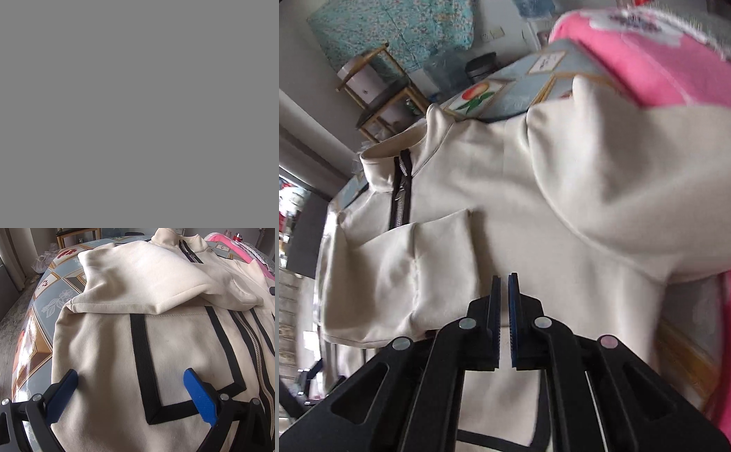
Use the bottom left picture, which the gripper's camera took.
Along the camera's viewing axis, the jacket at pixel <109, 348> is 12.5 centimeters out.
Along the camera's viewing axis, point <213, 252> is 30.4 centimeters out.
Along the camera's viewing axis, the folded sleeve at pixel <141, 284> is 16.7 centimeters out.
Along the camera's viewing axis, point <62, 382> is 8.4 centimeters out.
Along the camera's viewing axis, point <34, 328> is 13.9 centimeters out.
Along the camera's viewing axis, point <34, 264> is 85.6 centimeters out.
